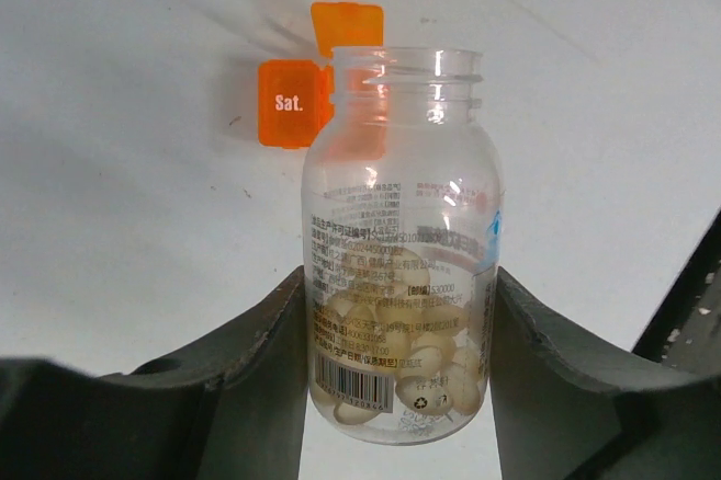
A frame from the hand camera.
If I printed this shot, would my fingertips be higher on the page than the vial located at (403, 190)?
no
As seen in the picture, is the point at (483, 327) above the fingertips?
no
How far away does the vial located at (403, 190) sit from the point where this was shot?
9.7 centimeters
